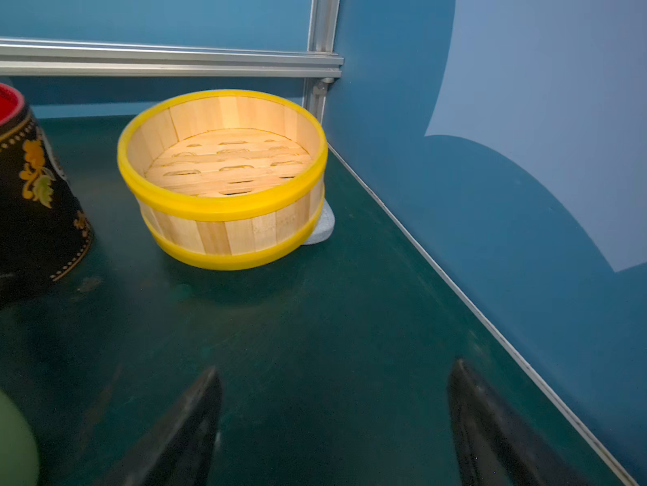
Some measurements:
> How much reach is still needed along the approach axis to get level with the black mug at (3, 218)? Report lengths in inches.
about 3.5 in
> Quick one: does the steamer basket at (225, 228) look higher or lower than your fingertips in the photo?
higher
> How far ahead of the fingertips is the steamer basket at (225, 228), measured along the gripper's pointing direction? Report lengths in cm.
about 10.8 cm
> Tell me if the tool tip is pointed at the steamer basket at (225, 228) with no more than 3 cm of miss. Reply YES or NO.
NO
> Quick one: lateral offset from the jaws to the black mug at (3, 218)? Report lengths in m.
left 0.200 m
